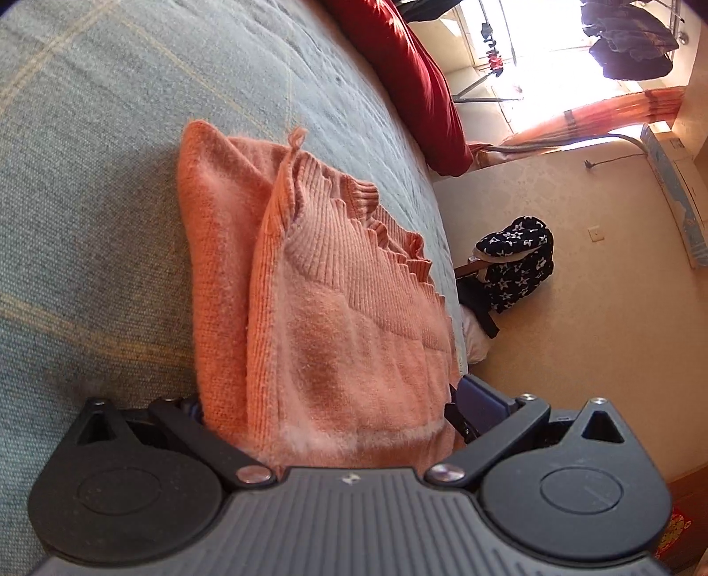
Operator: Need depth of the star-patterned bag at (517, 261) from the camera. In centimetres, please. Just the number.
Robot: 126.6
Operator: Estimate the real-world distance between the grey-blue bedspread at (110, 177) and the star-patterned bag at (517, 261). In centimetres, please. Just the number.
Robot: 142.7
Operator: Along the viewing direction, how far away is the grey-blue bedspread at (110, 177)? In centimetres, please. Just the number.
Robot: 9.1
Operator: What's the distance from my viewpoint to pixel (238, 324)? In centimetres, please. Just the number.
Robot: 10.8
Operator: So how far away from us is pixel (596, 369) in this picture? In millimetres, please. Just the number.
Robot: 1345
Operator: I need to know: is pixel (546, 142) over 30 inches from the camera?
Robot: yes
